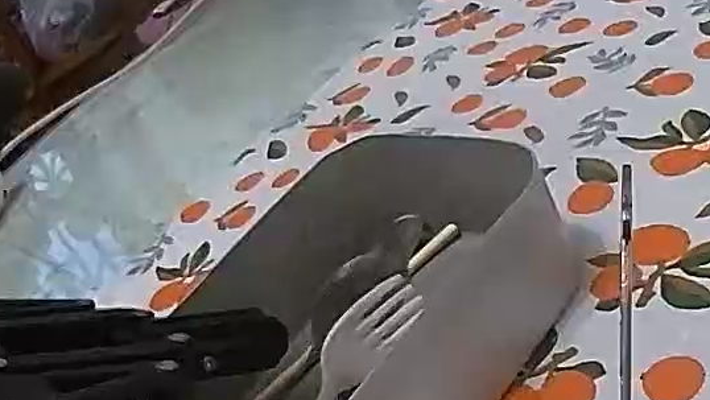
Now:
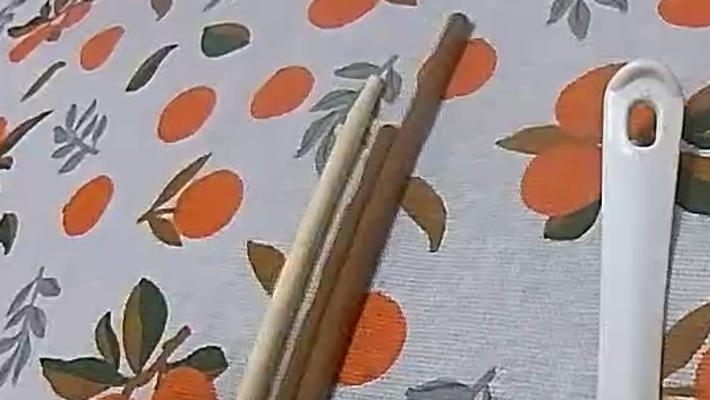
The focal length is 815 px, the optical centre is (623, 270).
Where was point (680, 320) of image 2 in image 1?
out of view
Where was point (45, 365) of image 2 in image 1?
out of view
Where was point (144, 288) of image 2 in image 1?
out of view
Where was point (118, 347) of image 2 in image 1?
out of view
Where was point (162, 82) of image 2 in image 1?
out of view
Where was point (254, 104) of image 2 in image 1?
out of view
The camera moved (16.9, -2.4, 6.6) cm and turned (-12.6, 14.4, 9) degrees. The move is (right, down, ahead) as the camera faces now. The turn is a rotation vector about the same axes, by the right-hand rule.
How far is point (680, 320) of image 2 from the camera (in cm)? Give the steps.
In image 1: out of view, so can't triangulate
Estimated depth ≈ 14.7 cm
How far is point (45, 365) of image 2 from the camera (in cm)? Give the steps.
In image 1: out of view, so can't triangulate
Estimated depth ≈ 17.1 cm
